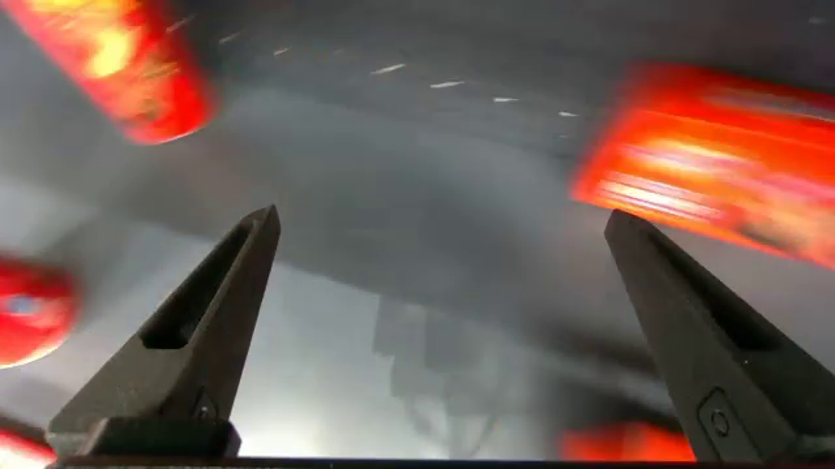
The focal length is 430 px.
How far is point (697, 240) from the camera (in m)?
0.34
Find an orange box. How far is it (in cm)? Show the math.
Location: (711, 162)
Edges: (702, 233), (740, 77)
Apparent size = √((740 - 702)² + (233 - 77)²) = 161 px
Actual size ≈ 11.6 cm
Distance from the camera = focal length · actual size / apparent size = 430 · 11.6 / 161 = 31.0 cm
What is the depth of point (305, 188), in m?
0.35
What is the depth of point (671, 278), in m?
0.09
